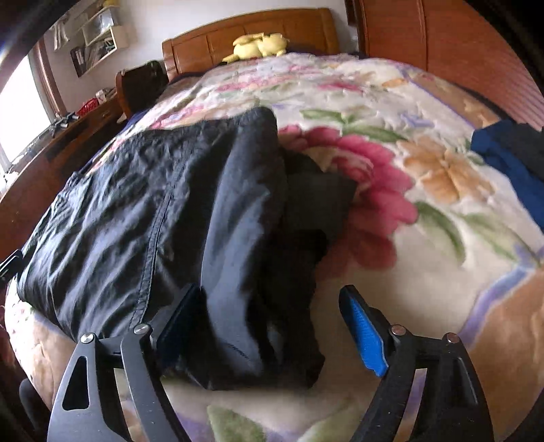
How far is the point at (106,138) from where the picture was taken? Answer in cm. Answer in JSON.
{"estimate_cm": 117.2}
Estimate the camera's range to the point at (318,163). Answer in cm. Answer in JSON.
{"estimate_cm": 26.0}
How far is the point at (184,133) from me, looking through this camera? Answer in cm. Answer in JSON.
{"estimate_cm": 24.5}
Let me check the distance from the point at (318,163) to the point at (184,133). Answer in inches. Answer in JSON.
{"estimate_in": 7.0}
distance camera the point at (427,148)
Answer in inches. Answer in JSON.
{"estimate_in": 10.0}
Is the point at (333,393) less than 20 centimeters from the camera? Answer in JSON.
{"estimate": true}
